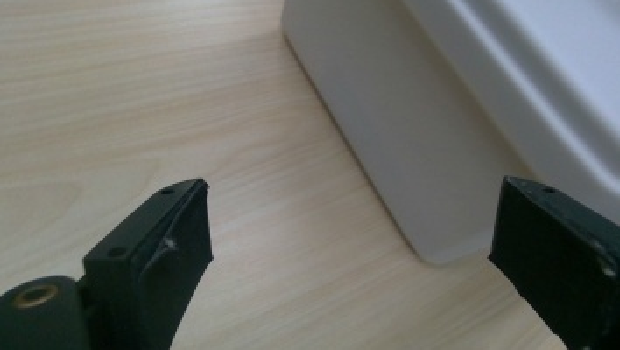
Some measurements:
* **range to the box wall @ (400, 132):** 20.9 cm.
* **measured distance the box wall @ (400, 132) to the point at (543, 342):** 15.8 cm.
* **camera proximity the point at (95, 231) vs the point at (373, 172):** The point at (95, 231).
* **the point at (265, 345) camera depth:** 18.8 cm.
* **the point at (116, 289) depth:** 6.4 cm.
